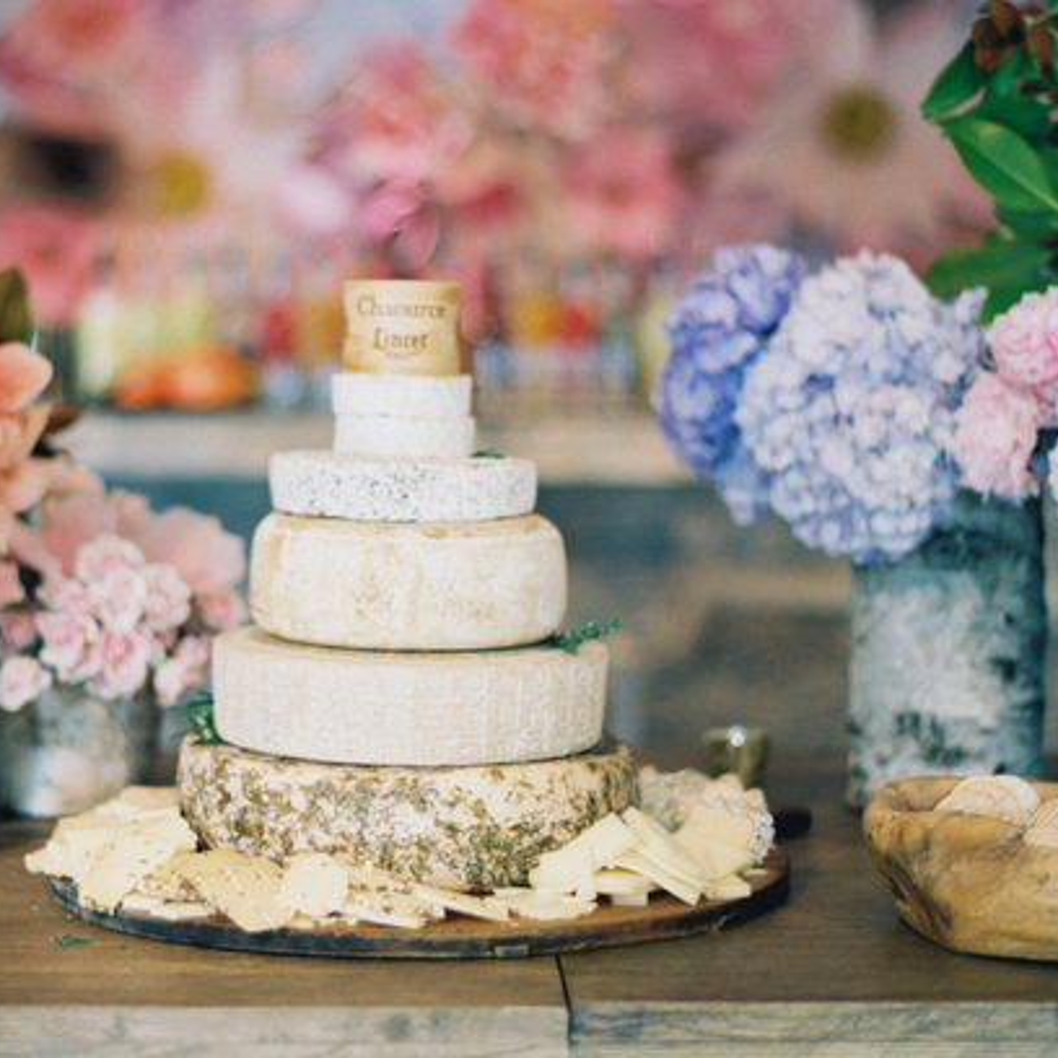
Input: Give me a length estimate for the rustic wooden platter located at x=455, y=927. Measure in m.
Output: 0.47 m
